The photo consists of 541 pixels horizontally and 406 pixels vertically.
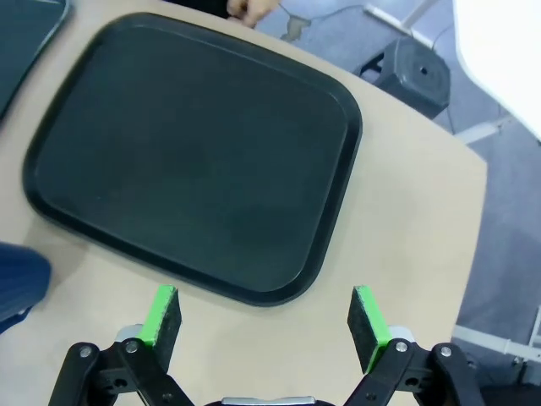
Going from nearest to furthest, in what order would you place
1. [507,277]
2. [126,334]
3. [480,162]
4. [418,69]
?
[126,334] < [480,162] < [418,69] < [507,277]

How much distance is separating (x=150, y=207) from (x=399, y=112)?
32.2 cm

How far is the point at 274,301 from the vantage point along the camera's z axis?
0.959ft

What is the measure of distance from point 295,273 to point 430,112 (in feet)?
3.16

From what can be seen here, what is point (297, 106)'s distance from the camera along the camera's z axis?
0.33 metres

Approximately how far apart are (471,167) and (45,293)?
22.48 inches

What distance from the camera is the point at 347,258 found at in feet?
1.08

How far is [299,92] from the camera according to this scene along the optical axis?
1.091ft

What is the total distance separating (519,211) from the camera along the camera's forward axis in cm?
141.7

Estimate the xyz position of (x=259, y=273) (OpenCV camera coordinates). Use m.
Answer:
(-0.011, 0.064, 0.305)

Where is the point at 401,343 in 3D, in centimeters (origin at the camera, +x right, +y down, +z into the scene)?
(4.6, 4.7, 9.4)

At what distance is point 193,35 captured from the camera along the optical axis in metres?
0.31

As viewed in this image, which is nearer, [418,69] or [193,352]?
[193,352]

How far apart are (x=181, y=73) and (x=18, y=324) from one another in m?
0.35

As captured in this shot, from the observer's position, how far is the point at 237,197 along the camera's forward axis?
30.8 cm

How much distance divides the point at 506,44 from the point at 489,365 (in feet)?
5.53

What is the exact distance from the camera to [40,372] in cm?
24.6

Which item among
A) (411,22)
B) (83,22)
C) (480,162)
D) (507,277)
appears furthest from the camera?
(507,277)

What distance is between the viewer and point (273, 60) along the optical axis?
325 mm

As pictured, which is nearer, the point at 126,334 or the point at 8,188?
the point at 126,334

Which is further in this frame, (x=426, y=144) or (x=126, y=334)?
(x=426, y=144)

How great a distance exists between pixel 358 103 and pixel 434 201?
0.524 feet

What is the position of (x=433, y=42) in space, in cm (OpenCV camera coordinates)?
(90.3, -93.1, 134.9)
